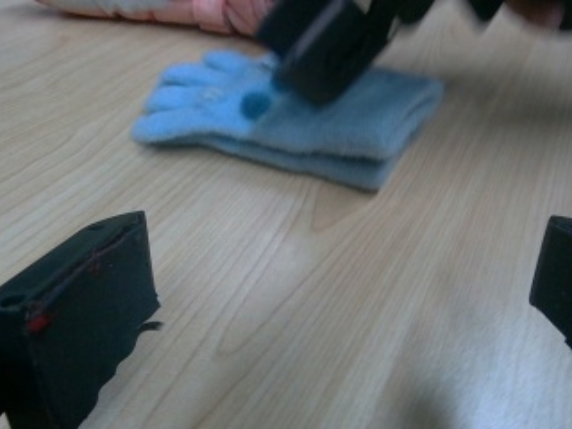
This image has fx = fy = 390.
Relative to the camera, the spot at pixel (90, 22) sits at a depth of 28.3 cm.
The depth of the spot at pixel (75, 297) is 6.8 cm.
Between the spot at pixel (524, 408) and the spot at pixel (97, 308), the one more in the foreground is the spot at pixel (97, 308).
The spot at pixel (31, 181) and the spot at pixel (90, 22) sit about 16.8 cm from each other.
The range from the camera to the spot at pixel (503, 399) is 11.1 cm.
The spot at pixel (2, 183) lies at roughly 17.2 cm from the camera.
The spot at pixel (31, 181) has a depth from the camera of 17.3 cm.
